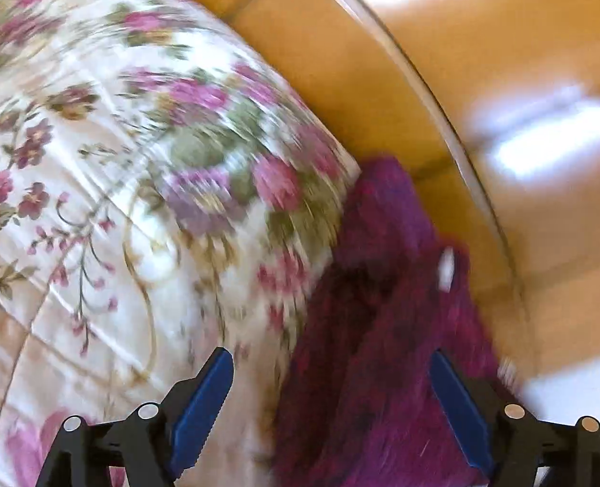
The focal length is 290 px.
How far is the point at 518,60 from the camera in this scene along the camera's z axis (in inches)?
10.47

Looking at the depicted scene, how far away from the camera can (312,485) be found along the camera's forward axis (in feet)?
0.376

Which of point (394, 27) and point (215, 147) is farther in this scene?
point (394, 27)

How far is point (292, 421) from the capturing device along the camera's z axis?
0.146 m

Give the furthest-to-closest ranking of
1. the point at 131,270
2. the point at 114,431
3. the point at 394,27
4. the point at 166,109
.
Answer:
the point at 394,27
the point at 166,109
the point at 131,270
the point at 114,431

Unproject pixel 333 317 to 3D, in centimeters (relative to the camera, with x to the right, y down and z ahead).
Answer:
(2.4, 5.3, 20.5)

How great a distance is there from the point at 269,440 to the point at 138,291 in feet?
0.347

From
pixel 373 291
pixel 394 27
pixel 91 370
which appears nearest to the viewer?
pixel 91 370

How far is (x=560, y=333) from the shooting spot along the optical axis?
596 millimetres

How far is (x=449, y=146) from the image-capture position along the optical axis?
0.400 m

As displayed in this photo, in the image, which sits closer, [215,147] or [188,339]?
[188,339]

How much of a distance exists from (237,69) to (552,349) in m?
1.118

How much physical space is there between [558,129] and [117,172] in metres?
0.554

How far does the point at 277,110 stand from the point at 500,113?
0.331m

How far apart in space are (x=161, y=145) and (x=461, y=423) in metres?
0.206

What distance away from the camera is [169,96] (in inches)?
7.07

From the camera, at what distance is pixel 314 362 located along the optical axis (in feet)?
0.578

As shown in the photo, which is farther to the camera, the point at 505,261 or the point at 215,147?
the point at 505,261

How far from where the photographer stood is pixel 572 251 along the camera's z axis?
428mm

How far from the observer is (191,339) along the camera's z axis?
13.3 cm

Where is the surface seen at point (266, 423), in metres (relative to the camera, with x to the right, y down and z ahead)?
(-0.021, 0.099, 0.140)

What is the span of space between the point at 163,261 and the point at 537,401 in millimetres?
1374

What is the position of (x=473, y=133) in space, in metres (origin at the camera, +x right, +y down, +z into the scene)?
(0.260, -0.178, 0.371)
